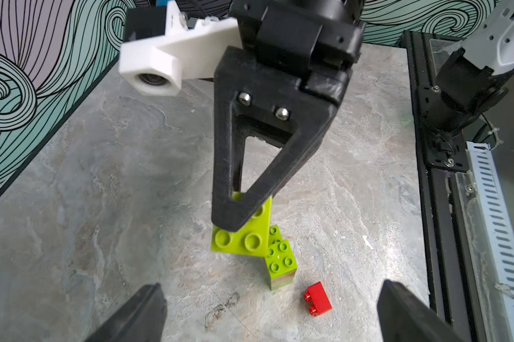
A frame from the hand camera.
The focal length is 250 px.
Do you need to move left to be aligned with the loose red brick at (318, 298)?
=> no
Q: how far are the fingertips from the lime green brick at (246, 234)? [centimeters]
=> 4.4
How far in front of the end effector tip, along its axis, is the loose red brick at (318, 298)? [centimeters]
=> 14.1
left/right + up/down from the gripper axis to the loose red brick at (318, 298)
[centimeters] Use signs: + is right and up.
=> (6.2, -20.8)
